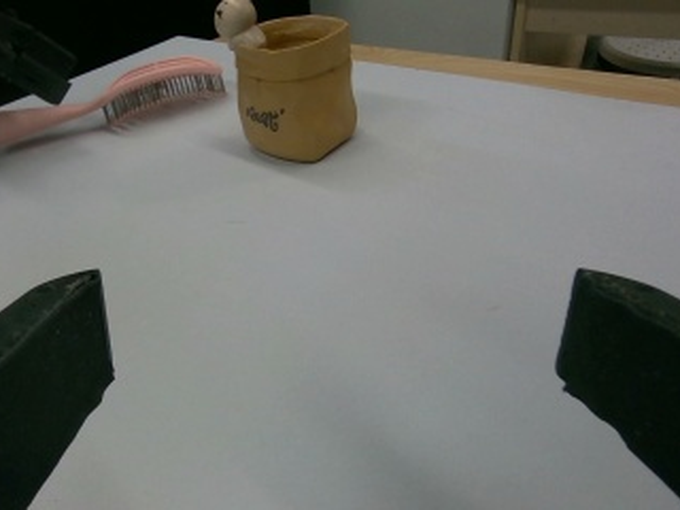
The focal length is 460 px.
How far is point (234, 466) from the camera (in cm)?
16.0
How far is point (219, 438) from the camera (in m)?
0.170
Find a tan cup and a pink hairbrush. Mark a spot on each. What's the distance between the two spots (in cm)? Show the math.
Tan cup: pixel (296, 92), depth ≈ 28.3 cm
Pink hairbrush: pixel (183, 79), depth ≈ 44.6 cm
Difference across the image ≈ 12.8 cm
Depth difference = 44.6 − 28.3 = 16.3 cm
Straight-line distance = √(difference across the image² + depth difference²) = √(12.8² + 16.3²) = 20.7 cm
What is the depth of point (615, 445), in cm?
14.5
